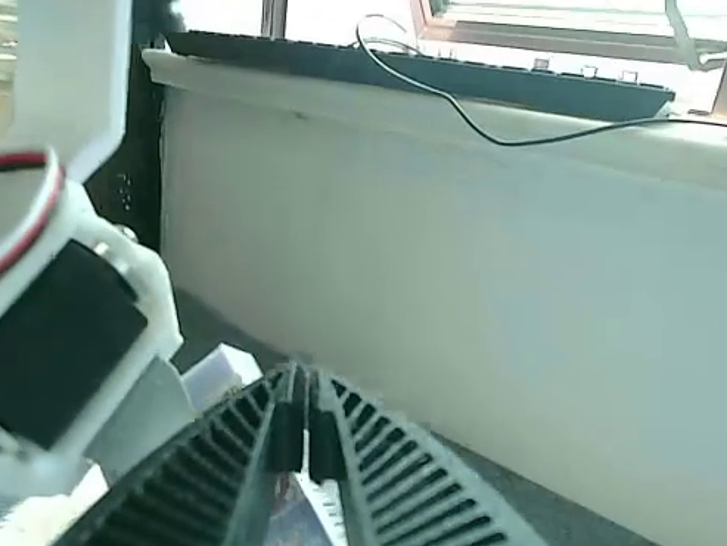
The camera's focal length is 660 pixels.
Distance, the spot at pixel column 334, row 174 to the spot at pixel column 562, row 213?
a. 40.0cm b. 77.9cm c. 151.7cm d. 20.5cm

d

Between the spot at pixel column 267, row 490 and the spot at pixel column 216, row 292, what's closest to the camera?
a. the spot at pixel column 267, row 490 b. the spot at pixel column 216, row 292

a

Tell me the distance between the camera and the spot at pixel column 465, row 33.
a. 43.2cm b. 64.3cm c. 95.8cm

c

